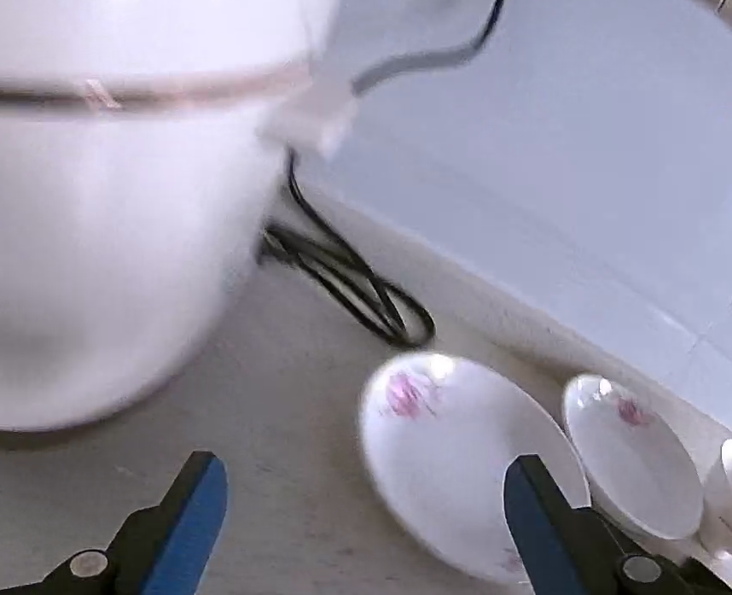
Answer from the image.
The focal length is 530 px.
> Tell me the distance from the camera to the point at (x=368, y=487). Use cm. Round it.
25
> farther from camera: the point at (x=160, y=405) or the point at (x=3, y=75)?
point at (x=160, y=405)
> please estimate depth for the point at (x=472, y=508)
Use cm. Round it.
27
> Which one's further back, the point at (x=397, y=213) or the point at (x=676, y=67)?
point at (x=397, y=213)
> What's the distance to the point at (x=699, y=521) from the camera position in cm? Round it.
30
